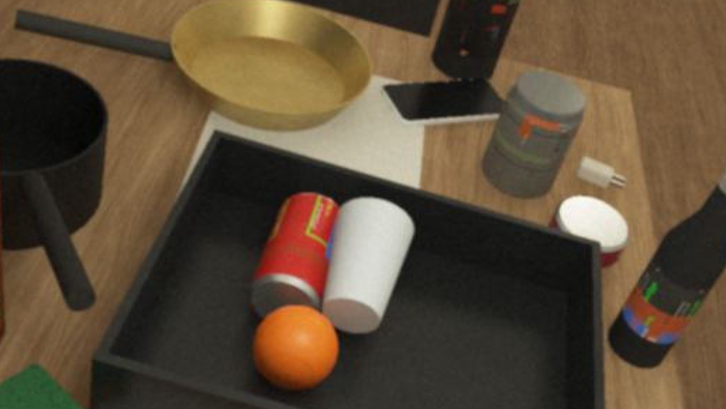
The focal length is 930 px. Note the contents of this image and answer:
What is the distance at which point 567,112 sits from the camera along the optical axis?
3.251 feet

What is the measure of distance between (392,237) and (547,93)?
0.293 metres

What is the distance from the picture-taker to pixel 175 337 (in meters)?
0.814

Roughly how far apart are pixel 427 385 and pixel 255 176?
0.273 metres

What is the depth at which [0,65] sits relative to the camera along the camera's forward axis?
0.902 meters

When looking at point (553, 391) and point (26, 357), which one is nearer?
point (26, 357)

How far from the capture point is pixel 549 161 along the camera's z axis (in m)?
1.028

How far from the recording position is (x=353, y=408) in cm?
80.0

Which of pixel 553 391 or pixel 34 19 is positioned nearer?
pixel 553 391

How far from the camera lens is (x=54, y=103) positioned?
3.071 feet

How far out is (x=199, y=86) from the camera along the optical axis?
40.39 inches

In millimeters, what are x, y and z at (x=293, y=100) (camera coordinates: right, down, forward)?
(-82, -123, 1104)

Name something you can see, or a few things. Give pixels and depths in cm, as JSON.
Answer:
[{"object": "can", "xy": [594, 226], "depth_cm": 100.6}]

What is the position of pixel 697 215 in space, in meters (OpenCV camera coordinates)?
(0.298, 0.009, 0.822)

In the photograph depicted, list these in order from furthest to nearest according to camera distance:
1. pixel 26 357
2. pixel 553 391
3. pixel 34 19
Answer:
pixel 34 19, pixel 553 391, pixel 26 357

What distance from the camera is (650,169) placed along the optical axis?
110.84 inches

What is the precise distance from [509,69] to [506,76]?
0.067 ft

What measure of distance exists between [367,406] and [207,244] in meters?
0.228
